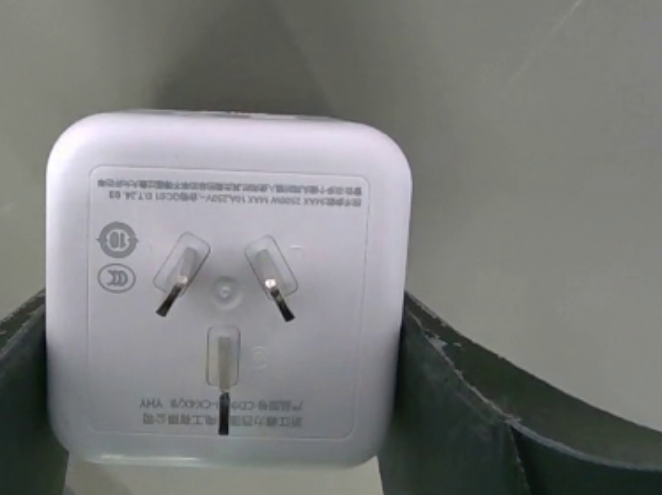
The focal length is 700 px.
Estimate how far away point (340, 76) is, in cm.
16.2
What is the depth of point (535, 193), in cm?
16.4
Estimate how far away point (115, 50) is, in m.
0.169
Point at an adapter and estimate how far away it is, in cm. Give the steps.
Location: (227, 248)
Opposite edges: (46, 288), (402, 288)
Size in the image = 402 − 46 = 356 px
Physical size ≈ 5.7 cm
Distance = focal length × physical size / size in the image = 700 × 5.7 / 356 = 11.2 cm
